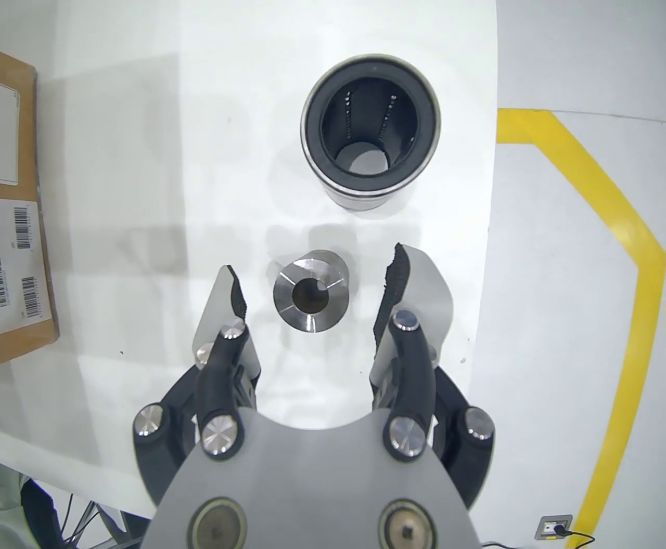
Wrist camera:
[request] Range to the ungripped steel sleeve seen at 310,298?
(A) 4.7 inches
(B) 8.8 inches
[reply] (A)
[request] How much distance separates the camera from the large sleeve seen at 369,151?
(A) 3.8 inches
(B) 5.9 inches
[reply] (B)
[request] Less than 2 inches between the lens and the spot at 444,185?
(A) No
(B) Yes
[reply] (A)
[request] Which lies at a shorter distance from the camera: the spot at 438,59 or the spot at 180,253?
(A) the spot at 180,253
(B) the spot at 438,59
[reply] (B)
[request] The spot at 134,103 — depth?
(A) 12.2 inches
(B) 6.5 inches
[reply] (B)
